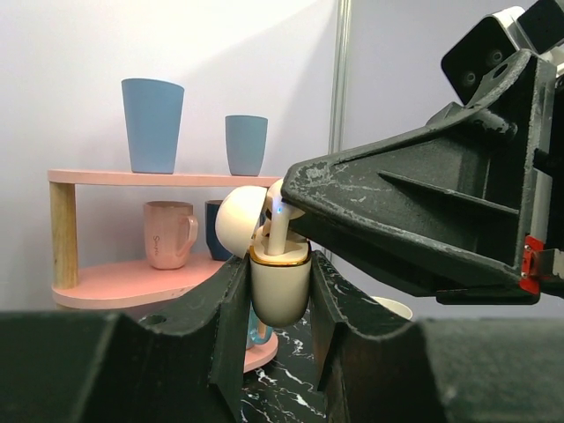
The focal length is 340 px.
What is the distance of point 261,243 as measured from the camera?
12.2 cm

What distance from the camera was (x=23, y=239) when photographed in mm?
559

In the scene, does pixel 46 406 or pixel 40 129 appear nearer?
pixel 46 406

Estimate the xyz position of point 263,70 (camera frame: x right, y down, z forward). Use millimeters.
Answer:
(-48, -357, 844)

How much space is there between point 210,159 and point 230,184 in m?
0.251

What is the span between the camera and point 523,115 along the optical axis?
13.0 centimetres

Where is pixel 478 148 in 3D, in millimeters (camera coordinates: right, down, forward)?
(78, -26, 136)

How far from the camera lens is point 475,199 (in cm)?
11.6

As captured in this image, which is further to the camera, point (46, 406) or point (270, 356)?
point (270, 356)

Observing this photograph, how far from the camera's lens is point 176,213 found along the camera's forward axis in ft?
1.840

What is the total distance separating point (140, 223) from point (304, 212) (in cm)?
63.5

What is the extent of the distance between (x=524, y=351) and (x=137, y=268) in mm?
630

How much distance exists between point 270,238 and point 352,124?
0.949 metres

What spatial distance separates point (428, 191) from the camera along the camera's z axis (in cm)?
12.1

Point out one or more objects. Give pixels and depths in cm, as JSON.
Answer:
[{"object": "charging case", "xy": [280, 285], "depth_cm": 11.4}]

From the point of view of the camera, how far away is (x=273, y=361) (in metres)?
0.674

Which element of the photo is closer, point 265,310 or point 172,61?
point 265,310

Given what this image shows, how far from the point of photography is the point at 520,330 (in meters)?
0.033
